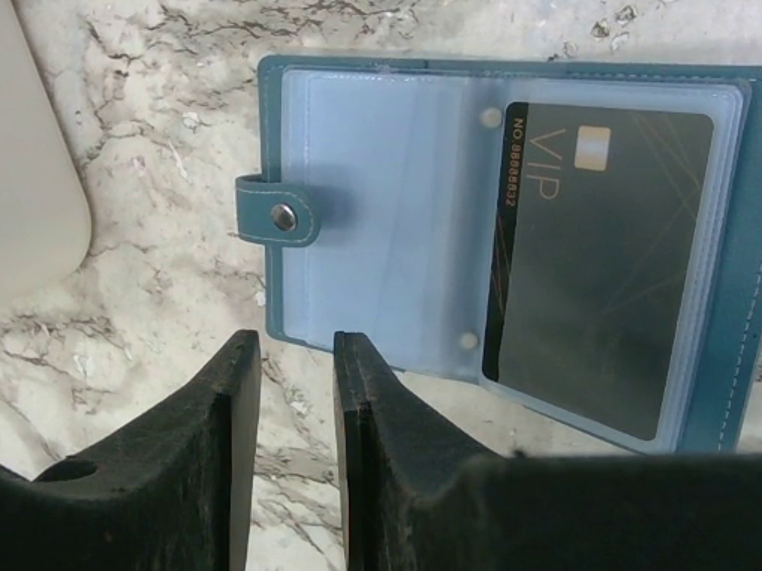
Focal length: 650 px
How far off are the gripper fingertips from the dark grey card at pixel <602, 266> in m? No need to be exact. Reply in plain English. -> Estimated at 0.08 m.
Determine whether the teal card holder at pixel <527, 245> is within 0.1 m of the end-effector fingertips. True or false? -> True.
